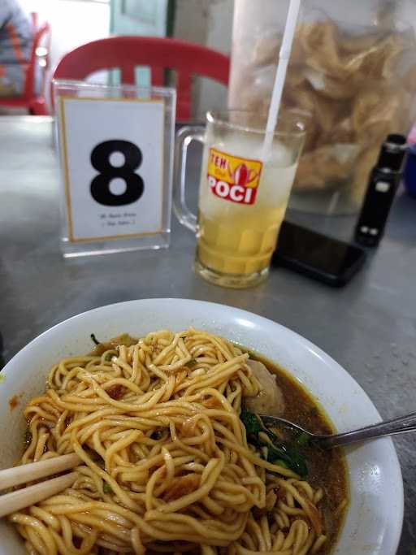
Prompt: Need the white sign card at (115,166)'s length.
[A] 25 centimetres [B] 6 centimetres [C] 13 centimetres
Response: [C]

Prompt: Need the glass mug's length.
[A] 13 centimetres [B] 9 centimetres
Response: [A]

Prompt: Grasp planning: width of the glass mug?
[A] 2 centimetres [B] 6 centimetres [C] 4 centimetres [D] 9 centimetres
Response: [D]

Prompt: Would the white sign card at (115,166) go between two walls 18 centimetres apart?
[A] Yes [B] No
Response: [A]

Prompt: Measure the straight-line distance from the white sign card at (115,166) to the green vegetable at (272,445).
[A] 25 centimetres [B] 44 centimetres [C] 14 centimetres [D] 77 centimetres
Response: [A]

